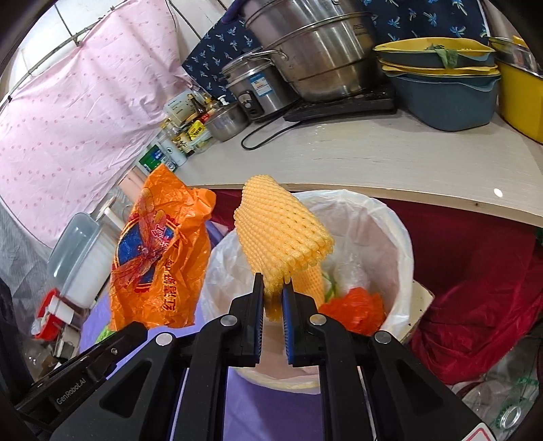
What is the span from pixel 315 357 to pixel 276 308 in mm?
52

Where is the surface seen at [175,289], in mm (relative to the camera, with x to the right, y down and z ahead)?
(-80, 50, 155)

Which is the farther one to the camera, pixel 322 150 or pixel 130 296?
pixel 322 150

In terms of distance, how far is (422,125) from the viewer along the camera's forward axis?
10.24 inches

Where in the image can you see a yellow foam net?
[282,234]

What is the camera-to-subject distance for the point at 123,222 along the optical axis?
72.1cm

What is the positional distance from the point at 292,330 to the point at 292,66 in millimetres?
463

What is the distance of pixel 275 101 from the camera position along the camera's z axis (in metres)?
0.601

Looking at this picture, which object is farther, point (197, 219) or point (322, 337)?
point (197, 219)

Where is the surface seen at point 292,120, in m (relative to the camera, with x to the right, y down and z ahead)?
(0.047, -0.264, 0.469)

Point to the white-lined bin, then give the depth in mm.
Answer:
[404,237], 180 mm

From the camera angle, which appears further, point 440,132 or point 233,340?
point 440,132

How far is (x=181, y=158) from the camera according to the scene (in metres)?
0.970

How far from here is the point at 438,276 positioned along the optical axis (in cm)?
37.4

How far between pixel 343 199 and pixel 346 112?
0.243 m

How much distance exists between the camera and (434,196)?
180 millimetres

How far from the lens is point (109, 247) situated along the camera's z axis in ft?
2.307

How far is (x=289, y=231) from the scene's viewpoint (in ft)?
0.422

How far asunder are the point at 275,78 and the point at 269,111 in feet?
0.397
